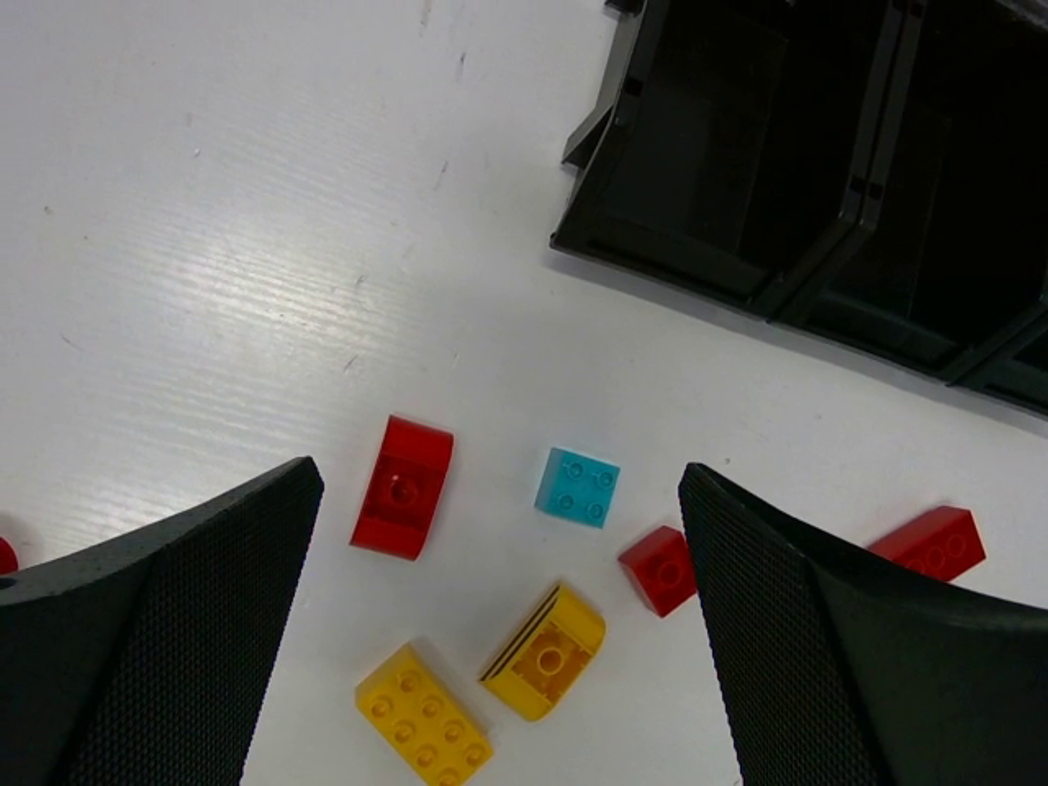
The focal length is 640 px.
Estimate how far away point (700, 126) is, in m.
0.343
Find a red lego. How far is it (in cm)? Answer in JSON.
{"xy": [402, 498], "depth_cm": 28.7}
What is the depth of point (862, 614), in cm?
7.0
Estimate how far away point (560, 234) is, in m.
0.291
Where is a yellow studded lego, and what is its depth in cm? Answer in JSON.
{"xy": [405, 703], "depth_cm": 28.8}
